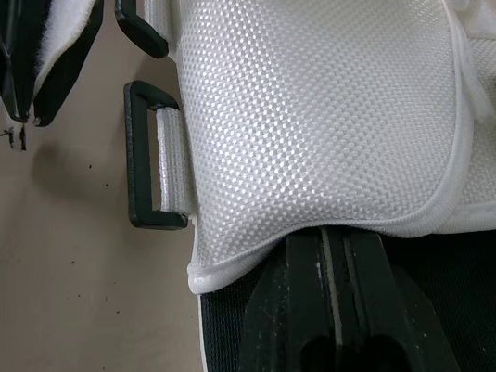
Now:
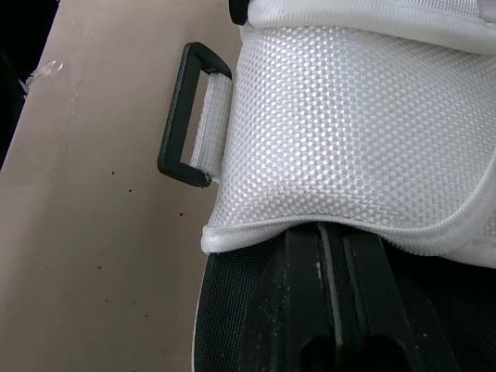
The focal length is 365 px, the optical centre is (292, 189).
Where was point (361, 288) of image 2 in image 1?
on the gripper
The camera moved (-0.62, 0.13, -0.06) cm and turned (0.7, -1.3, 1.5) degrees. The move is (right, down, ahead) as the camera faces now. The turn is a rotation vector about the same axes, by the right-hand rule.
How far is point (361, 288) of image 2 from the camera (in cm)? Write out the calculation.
Same point in image 1: it moves with the camera, so can't triangulate
Estimated depth: about 6.0 cm
